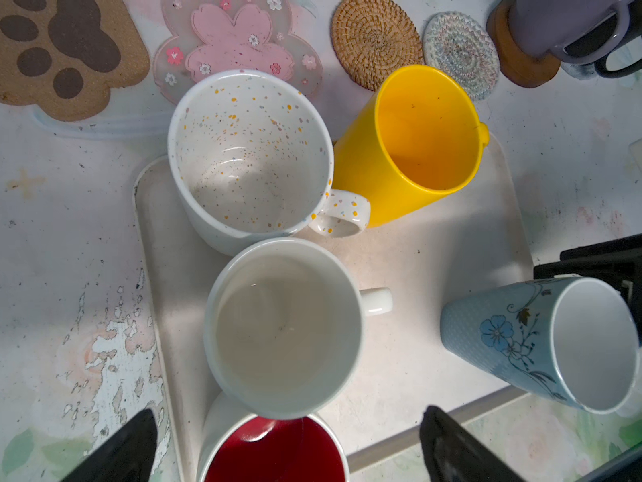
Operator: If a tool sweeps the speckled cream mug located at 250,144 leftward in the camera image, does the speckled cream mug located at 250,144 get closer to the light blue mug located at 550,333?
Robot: no
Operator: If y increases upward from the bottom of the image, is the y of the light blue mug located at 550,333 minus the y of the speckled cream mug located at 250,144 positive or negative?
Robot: negative
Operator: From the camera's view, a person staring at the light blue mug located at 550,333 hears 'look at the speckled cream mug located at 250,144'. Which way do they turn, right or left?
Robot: left
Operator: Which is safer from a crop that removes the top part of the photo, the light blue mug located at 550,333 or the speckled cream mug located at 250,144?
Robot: the light blue mug
